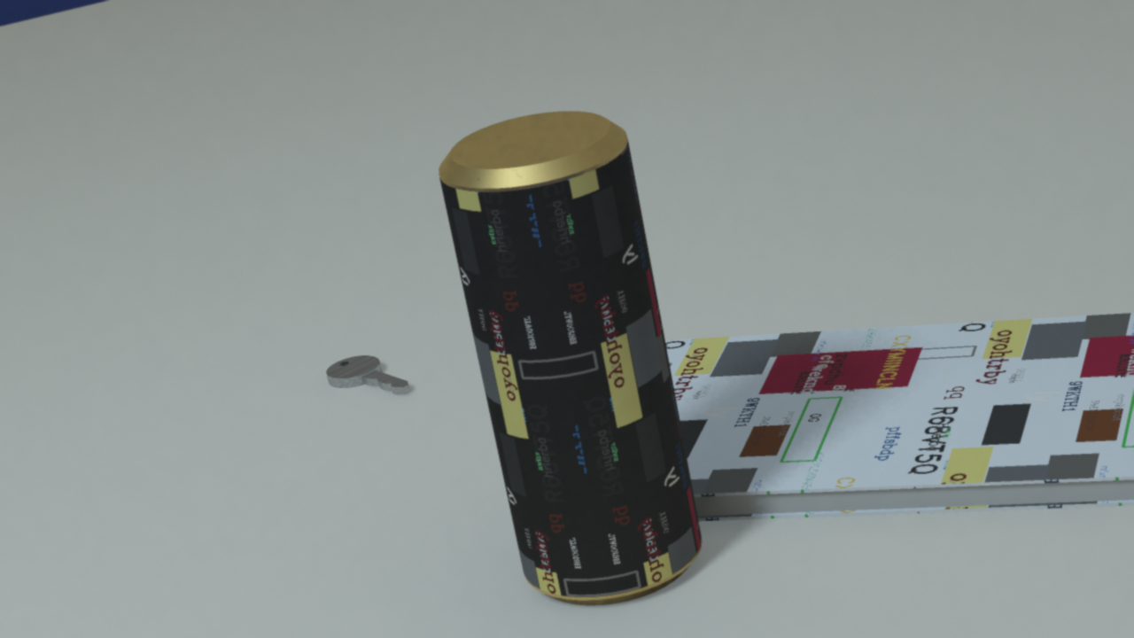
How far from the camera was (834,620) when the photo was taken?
748 mm

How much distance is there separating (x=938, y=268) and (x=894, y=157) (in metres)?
0.125

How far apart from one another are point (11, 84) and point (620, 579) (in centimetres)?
76.4

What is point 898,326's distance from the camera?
928 mm

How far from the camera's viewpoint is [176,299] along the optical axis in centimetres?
108.5

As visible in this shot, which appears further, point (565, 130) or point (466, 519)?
point (466, 519)

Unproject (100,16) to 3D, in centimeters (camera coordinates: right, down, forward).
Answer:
(-26.4, -17.1, 154.7)

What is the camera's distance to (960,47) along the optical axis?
3.942 ft

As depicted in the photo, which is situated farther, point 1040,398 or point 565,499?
point 1040,398

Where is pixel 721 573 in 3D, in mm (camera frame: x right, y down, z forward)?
(44, 73, 786)

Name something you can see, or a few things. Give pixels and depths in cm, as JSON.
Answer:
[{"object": "key", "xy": [364, 375], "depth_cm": 96.7}]

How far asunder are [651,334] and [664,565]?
68 millimetres

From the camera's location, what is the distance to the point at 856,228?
3.350 feet

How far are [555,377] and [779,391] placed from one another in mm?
143

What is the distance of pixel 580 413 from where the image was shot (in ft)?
2.474

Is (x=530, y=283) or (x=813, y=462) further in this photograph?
(x=813, y=462)

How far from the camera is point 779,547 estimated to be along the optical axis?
2.606 feet

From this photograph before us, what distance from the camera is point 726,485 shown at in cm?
81.8
